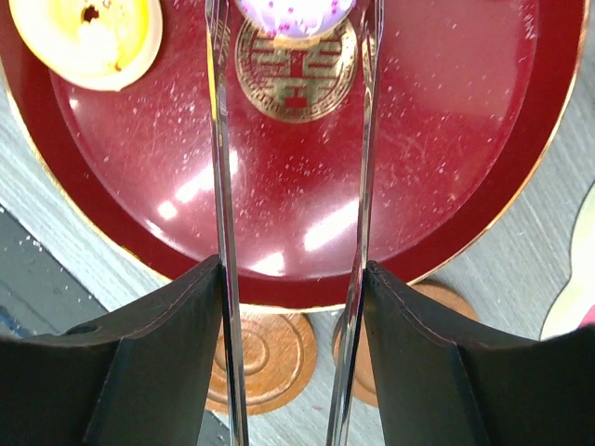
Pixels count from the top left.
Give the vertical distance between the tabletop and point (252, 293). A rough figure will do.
Its height is 2 cm.
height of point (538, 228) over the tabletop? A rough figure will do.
It's 0 cm up.
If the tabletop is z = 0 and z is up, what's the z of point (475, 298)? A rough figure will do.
Its height is 0 cm.
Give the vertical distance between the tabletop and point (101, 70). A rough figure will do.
Its height is 3 cm.
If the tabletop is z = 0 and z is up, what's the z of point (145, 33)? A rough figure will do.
It's 3 cm up.
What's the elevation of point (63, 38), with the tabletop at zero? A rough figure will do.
Its height is 3 cm.
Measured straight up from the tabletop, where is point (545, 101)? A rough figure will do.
It's 2 cm up.
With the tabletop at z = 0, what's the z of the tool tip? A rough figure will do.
The tips are 9 cm up.
